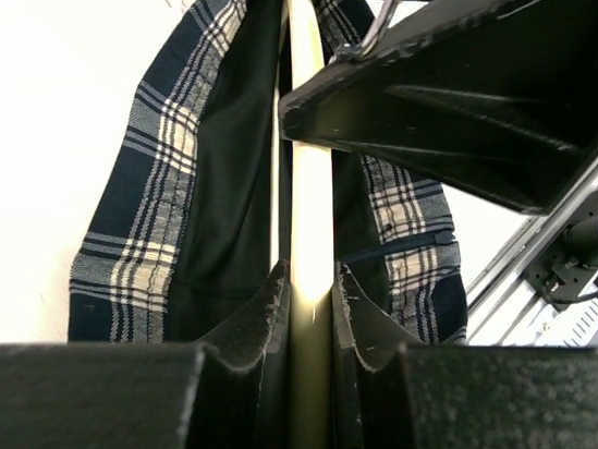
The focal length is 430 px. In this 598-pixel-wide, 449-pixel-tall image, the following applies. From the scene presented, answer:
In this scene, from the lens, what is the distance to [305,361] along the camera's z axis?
0.107 meters

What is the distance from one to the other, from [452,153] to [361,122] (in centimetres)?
3.1

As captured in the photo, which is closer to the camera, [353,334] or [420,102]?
[353,334]

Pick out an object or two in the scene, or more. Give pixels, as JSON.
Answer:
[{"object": "cream hanger", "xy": [310, 173]}]

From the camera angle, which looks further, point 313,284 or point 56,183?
point 56,183

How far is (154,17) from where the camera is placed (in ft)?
1.830

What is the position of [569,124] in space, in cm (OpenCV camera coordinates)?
(7.9, -2.9, 11.9)

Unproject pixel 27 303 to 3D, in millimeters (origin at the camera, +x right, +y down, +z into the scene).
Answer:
(-266, 77, 418)

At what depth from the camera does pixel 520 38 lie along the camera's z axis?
0.103 metres

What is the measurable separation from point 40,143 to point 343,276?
0.466 metres

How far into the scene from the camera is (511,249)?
1.796 feet

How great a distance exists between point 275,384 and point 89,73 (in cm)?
54.6

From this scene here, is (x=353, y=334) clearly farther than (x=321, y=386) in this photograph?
No

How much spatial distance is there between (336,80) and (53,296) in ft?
1.350

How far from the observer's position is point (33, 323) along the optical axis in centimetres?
41.4

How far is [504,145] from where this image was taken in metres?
0.124

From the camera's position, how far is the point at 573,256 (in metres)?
0.537

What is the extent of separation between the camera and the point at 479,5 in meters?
0.092
